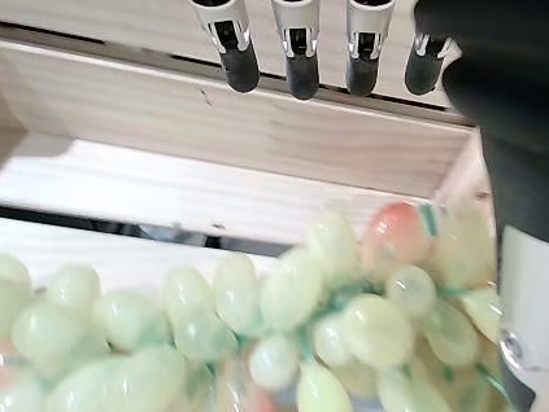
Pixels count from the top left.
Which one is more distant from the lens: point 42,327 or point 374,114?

point 374,114

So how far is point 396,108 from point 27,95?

23.6 centimeters

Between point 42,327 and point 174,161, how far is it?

13.9 centimeters

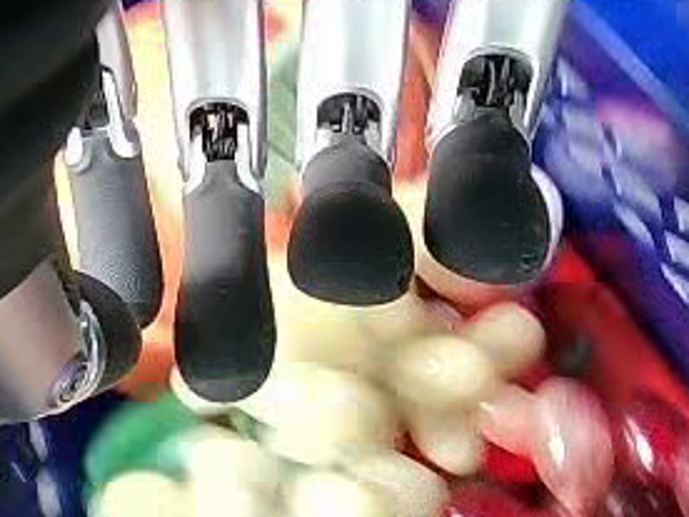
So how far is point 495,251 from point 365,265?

2.7 centimeters

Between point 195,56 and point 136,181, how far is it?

2.8 centimeters

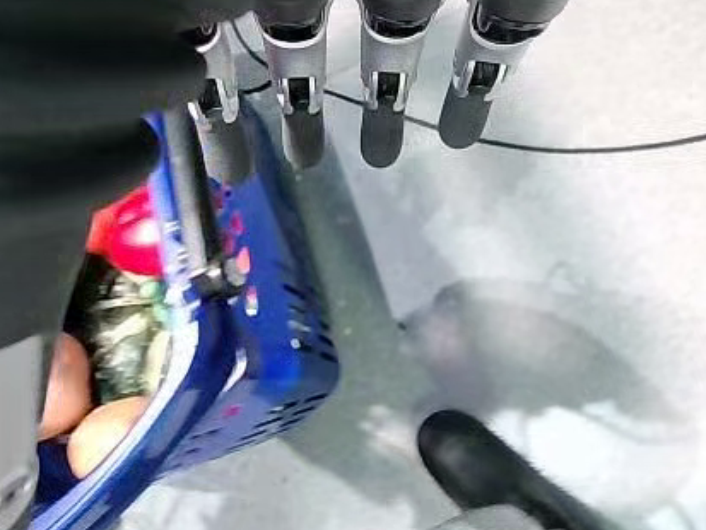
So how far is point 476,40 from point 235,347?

15.1 centimeters

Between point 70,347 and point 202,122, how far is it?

32.3 centimeters

